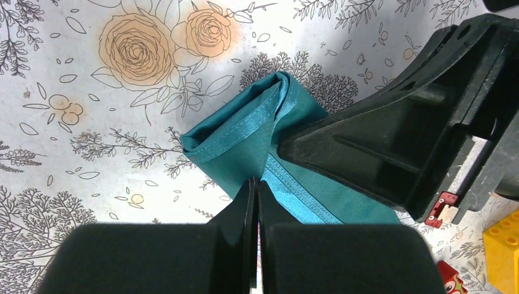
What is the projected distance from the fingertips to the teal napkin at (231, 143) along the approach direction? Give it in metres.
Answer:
~0.010 m
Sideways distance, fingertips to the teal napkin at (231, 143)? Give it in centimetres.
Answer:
Left 1.3 cm
